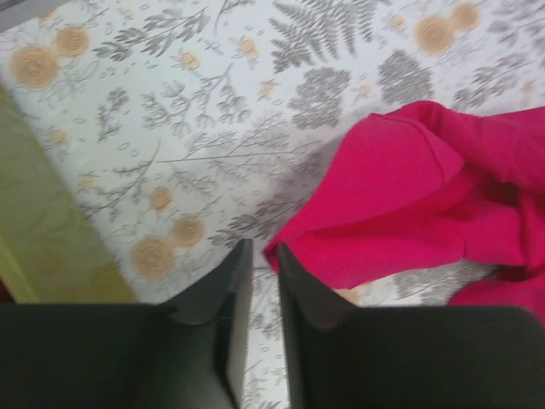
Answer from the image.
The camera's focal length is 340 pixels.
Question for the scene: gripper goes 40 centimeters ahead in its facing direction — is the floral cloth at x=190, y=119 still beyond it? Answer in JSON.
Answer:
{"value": false}
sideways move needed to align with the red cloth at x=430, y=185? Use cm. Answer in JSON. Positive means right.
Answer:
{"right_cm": 12.3}
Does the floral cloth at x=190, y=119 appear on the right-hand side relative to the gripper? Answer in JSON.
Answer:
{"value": false}
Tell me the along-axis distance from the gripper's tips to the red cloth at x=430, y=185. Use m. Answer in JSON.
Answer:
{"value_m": 0.089}
